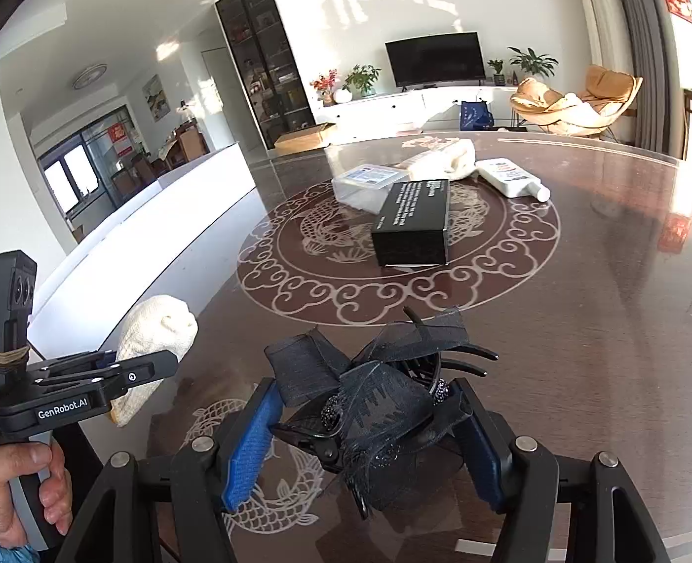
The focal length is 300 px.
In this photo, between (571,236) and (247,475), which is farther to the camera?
(571,236)

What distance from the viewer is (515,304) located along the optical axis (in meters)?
0.18

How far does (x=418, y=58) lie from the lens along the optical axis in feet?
7.32

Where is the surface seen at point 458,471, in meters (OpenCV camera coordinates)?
(0.053, 0.090, 0.117)

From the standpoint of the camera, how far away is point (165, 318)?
0.18 meters

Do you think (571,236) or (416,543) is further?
(571,236)

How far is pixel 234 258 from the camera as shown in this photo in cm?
35.4

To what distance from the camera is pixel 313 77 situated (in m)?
2.76

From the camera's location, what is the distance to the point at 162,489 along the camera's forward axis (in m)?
0.06

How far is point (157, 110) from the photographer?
3784mm

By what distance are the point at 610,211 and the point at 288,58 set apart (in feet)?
11.39

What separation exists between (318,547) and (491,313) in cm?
17.5

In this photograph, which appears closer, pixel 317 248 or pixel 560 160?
pixel 317 248

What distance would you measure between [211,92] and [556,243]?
16.715 ft

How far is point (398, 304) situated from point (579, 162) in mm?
396

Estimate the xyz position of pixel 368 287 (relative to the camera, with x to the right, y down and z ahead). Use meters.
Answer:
(0.018, 0.005, 0.240)

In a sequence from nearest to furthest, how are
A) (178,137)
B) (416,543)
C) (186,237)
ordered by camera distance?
1. (416,543)
2. (186,237)
3. (178,137)

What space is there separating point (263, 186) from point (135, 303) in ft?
1.07

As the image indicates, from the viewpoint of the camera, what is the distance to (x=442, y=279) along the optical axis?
0.22 meters

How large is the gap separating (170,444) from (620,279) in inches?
14.35

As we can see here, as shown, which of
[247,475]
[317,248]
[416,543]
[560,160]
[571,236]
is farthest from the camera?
[560,160]

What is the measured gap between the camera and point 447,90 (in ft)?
7.29

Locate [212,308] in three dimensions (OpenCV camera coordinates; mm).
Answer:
(-134, 26, 284)
